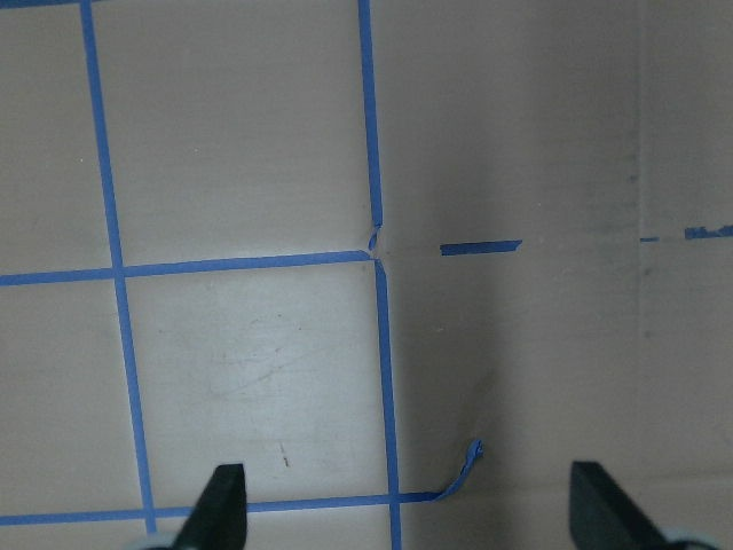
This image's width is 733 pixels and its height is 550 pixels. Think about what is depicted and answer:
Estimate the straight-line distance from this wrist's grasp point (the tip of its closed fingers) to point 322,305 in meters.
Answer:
0.340

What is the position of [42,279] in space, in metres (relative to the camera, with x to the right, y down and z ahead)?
(-0.306, 0.004, 0.492)

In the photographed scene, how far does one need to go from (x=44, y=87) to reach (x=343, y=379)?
37.7cm

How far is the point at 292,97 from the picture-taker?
46.8cm

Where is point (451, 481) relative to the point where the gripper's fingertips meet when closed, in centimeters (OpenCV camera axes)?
(6.7, 14.4, 35.8)

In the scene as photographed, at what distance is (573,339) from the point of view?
0.498 m

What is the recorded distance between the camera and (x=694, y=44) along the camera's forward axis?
46.2cm

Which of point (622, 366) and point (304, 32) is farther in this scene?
point (622, 366)

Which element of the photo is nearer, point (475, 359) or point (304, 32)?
point (304, 32)

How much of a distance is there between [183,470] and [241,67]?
0.384 metres

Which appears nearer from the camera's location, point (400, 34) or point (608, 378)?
point (400, 34)

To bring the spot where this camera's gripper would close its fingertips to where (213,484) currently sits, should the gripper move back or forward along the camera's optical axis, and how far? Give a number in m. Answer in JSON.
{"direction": "back", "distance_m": 0.029}

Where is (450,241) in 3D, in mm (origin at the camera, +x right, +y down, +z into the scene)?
(73, -31, 486)

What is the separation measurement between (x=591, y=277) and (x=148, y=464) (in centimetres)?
46.0

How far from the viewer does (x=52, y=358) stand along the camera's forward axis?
1.647 ft

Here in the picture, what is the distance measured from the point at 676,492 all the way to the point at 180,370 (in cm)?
49.8

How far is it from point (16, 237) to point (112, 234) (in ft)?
0.294

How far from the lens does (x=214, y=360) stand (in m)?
0.502

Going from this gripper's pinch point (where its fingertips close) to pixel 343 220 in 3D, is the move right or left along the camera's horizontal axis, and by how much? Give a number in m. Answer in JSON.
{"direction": "left", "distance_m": 0.038}

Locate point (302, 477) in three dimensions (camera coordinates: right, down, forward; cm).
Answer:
(-6.7, 19.8, 51.8)

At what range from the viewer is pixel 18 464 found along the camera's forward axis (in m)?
0.517

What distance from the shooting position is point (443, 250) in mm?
487

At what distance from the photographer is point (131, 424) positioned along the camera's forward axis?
0.511 meters

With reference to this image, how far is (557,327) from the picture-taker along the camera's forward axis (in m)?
0.497

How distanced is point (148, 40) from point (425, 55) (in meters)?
0.243
